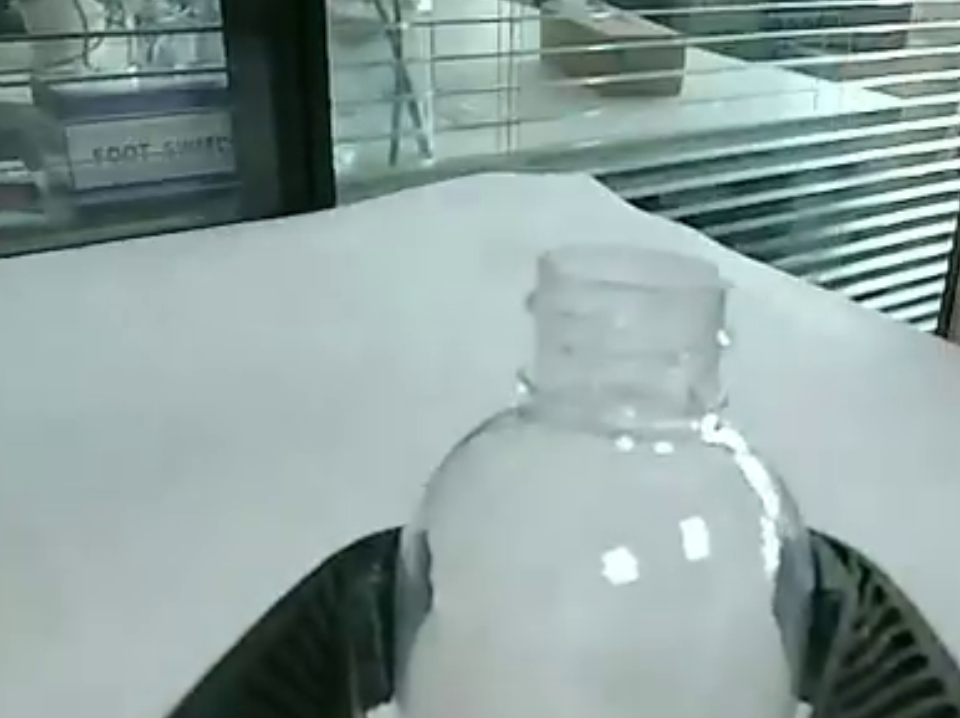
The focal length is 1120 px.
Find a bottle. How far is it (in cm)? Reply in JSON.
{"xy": [603, 582], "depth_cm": 11.5}
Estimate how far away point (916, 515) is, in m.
0.433
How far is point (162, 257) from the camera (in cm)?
61.8
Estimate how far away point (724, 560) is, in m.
0.119
